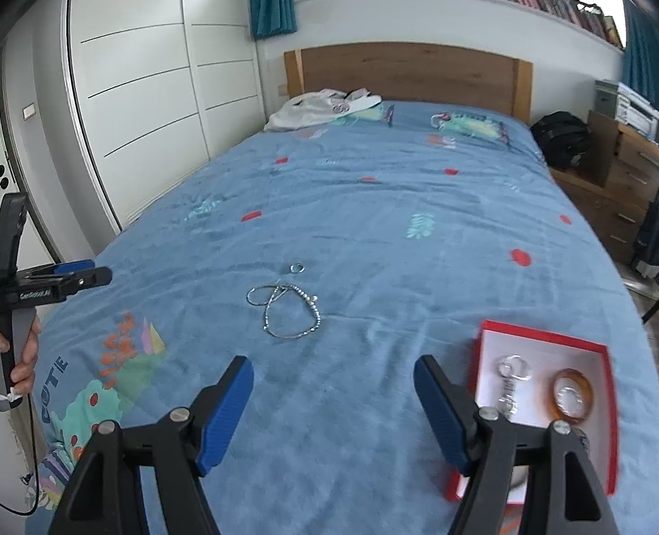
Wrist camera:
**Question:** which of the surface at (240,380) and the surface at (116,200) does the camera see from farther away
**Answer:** The surface at (116,200).

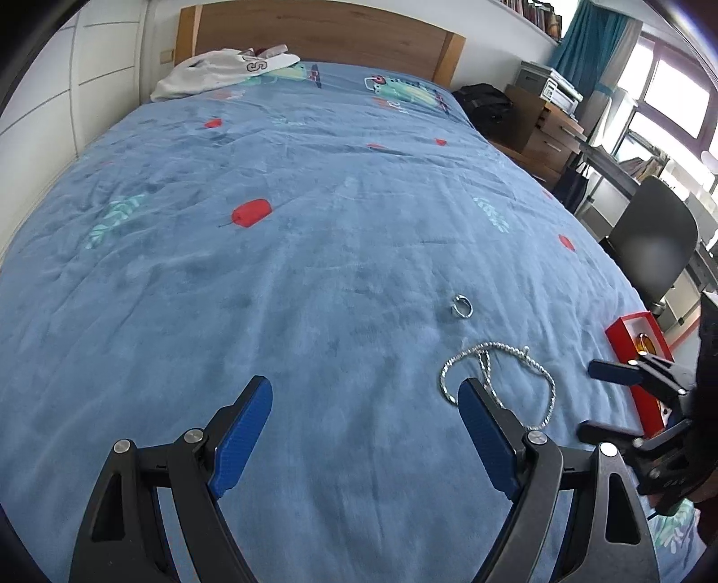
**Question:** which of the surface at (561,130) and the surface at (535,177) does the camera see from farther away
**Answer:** The surface at (535,177).

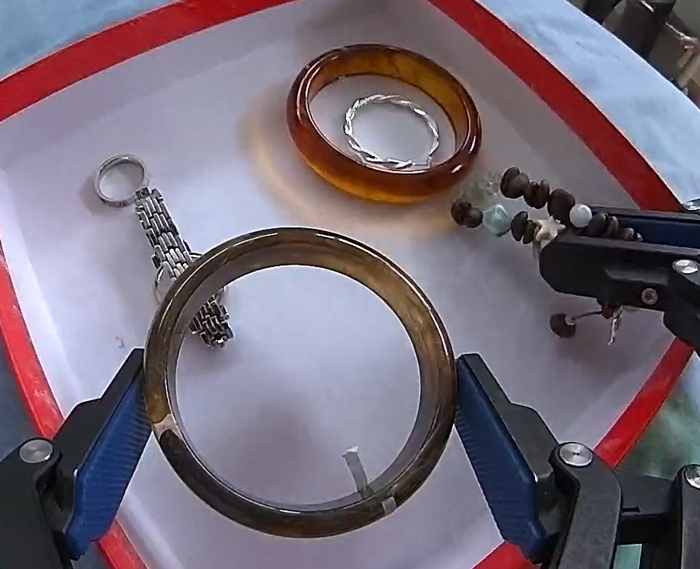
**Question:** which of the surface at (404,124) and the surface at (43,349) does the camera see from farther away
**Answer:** The surface at (404,124).

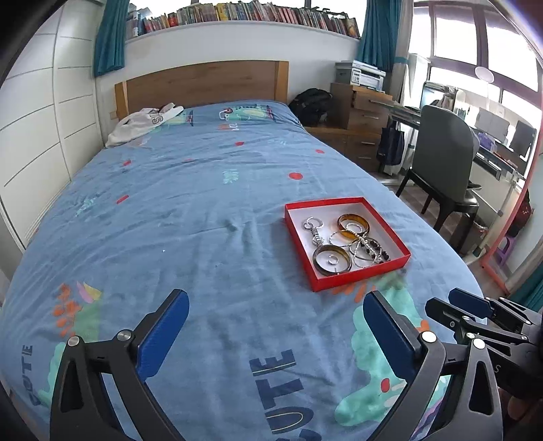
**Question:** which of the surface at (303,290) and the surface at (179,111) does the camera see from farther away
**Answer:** The surface at (179,111).

